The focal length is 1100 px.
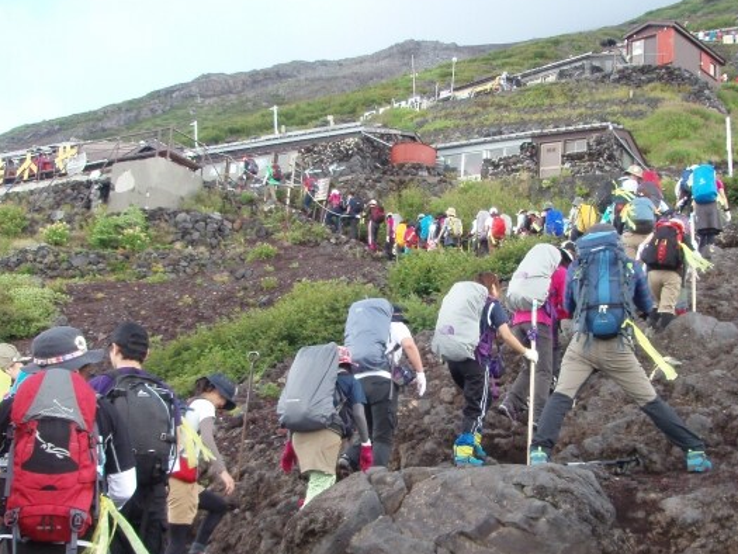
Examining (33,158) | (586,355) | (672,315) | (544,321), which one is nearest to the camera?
(586,355)

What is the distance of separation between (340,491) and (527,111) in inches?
1849

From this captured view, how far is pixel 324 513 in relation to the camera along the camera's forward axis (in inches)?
269

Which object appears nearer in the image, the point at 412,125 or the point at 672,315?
the point at 672,315

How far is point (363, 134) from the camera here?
130ft

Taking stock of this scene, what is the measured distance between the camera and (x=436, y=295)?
19.9m

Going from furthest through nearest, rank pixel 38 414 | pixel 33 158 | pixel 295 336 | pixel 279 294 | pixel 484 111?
1. pixel 484 111
2. pixel 33 158
3. pixel 279 294
4. pixel 295 336
5. pixel 38 414

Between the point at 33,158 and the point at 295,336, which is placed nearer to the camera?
the point at 295,336

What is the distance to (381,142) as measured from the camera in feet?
131

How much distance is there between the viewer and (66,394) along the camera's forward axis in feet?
16.2

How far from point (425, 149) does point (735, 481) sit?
33.3 metres

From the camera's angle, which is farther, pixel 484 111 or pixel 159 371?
pixel 484 111

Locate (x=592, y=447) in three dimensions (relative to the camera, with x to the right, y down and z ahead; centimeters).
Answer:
(179, 137, 874)

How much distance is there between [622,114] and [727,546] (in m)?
42.4

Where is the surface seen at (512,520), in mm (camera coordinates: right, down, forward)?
(833, 1417, 6353)

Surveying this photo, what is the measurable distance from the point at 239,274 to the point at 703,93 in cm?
3100

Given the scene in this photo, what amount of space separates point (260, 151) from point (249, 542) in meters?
33.4

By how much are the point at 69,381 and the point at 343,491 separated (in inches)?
98.8

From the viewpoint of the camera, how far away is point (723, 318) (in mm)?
12208

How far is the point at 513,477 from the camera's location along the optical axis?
664cm

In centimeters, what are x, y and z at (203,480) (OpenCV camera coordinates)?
(-161, 197, 1070)

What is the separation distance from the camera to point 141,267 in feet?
91.8

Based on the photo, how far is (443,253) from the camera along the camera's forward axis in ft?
77.0
